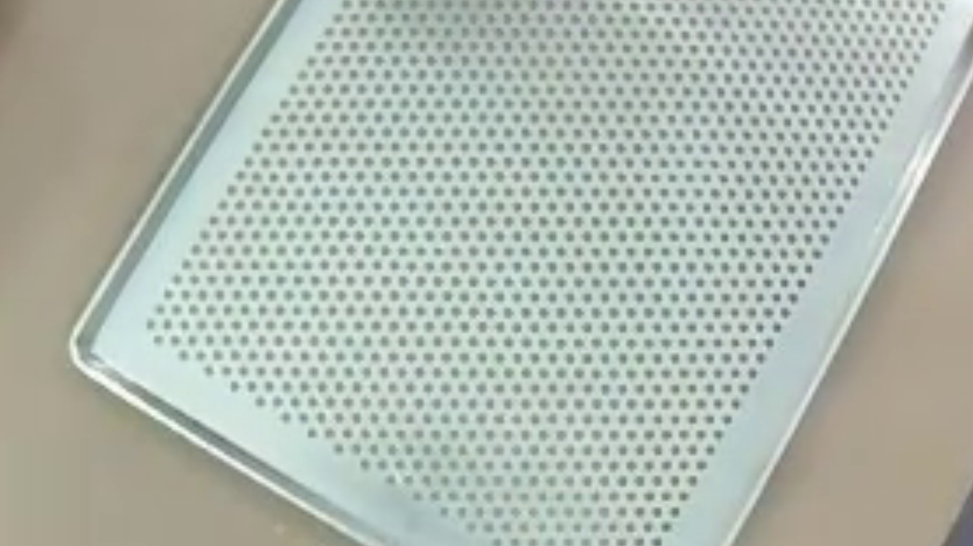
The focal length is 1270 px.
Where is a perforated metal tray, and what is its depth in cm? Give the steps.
Pixel: (498, 267)
Edges: (276, 3), (836, 342)
Size in pixels = sqrt((836 - 276)^2 + (342 - 3)^2) = 655 px
Actual size ≈ 31.0 cm
Depth = focal length * actual size / size in pixels = 1270 * 31.0 / 655 = 60.1 cm
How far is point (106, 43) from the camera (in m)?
0.60
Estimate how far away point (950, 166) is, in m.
0.57
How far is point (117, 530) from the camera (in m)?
0.57
